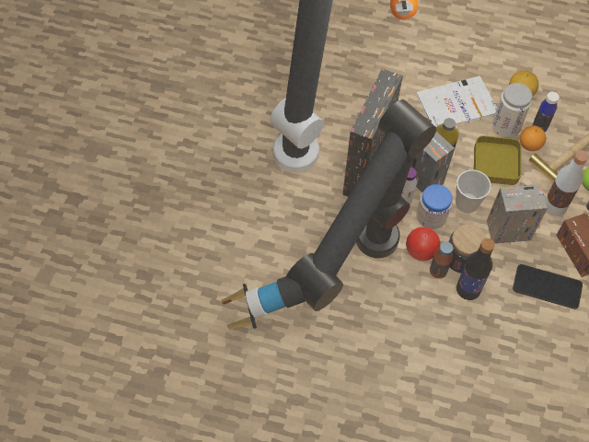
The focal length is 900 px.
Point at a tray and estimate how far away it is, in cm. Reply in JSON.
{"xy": [499, 158], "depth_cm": 235.4}
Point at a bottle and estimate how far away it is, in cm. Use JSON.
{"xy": [476, 271], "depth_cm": 203.4}
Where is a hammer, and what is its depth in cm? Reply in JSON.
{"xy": [560, 160], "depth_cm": 232.8}
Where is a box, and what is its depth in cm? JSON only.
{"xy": [516, 214], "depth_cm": 210.9}
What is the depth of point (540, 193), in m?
2.118
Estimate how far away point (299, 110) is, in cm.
214.3
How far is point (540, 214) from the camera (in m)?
2.121
